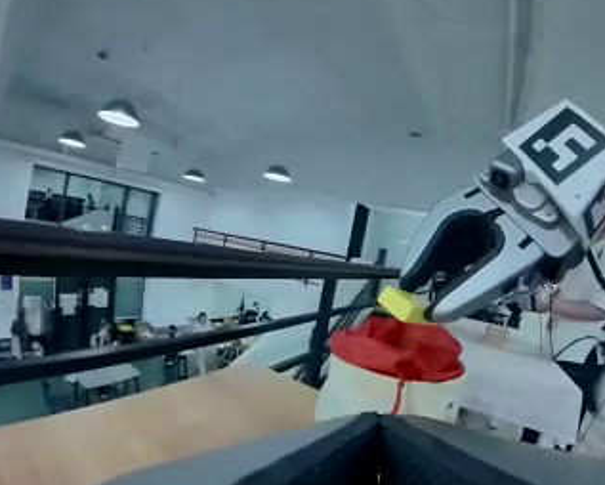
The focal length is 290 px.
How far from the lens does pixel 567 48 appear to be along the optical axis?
1.817 metres

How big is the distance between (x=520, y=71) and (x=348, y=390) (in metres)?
3.753

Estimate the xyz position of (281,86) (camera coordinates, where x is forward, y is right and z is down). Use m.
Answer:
(4.237, -0.389, -2.351)

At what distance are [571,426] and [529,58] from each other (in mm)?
3363

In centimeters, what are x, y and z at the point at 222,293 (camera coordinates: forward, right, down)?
(720.8, -200.7, 122.3)

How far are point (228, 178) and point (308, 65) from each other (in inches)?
141.50

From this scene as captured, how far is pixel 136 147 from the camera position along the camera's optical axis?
6.040m

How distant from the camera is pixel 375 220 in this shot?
5734 mm

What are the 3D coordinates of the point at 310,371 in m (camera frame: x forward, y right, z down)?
(1.235, 0.017, 0.579)

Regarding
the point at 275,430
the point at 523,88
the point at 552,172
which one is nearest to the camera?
the point at 552,172

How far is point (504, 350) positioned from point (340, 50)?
3622mm

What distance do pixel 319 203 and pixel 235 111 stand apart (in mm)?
2408

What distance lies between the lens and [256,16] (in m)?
2.908

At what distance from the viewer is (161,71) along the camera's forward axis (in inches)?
163.15

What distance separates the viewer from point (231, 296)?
7.155 metres

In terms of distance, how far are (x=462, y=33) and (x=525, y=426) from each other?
3428 mm

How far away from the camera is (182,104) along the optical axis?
514.2 cm

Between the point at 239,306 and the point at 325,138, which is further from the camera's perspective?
the point at 239,306

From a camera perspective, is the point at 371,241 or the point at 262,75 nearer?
the point at 262,75

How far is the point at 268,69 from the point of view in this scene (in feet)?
12.743

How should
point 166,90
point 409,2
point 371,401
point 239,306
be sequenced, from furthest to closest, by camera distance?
point 239,306, point 166,90, point 409,2, point 371,401

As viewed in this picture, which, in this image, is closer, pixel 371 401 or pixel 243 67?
pixel 371 401

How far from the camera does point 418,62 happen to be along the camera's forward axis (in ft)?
9.891
